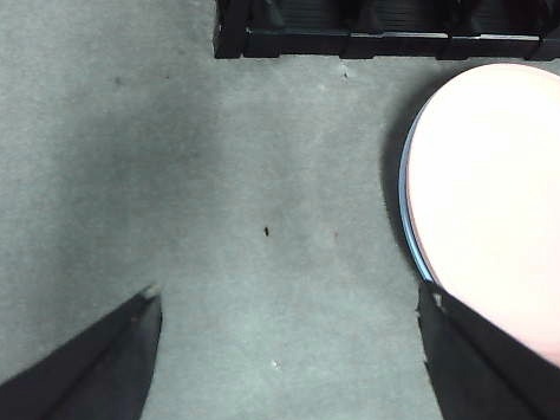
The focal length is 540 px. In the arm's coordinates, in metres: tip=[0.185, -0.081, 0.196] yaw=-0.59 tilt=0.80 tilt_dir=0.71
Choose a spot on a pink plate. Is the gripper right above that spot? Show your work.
Pink plate: pixel (533, 193)
Going straight down, the gripper lands at: (203, 358)
Offset right in the image ≈ 0.218 m
Offset up in the image ≈ 0.109 m
Image right, in the arm's axes = (cos(yaw), sin(yaw)) = (cos(-0.59), sin(-0.59)) = (0.831, -0.556)
Image up, in the arm's axes = (-sin(yaw), cos(yaw)) = (0.556, 0.831)
Move = offset right × image right + offset up × image up = 0.218 × (0.831, -0.556) + 0.109 × (0.556, 0.831) = (0.242, -0.031) m
Target = tip + move = (0.185, -0.081) + (0.242, -0.031) = (0.427, -0.112) m
Length of the move = √(0.242² + (-0.031)²) = 0.244 m
Lined up (within 0.02 m)? 0.244 ≥ 0.02, so no
